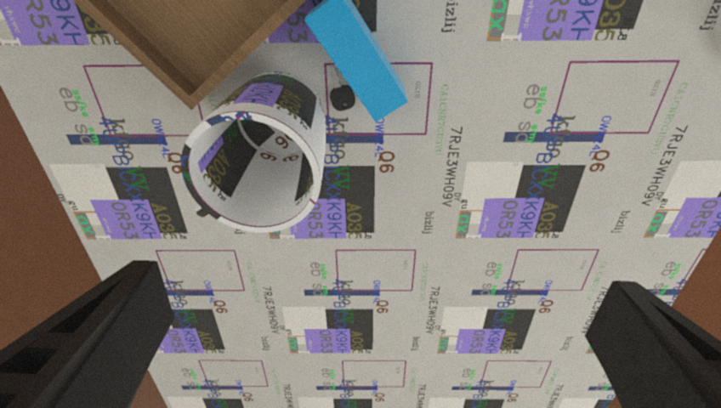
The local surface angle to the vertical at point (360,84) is 90 degrees.
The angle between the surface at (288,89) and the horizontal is 86 degrees.
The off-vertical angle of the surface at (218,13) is 90 degrees.
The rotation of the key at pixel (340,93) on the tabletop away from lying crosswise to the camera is 73 degrees.
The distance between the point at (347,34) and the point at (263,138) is 134 mm.
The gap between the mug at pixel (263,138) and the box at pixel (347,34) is 33 mm.
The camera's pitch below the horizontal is 56 degrees.
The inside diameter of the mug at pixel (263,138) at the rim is 84 mm.
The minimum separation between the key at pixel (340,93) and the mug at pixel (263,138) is 8 mm.
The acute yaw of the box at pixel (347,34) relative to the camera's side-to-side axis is 56 degrees.
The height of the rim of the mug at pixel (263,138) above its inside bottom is 107 mm.
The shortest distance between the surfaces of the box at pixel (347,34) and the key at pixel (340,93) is 9 mm.
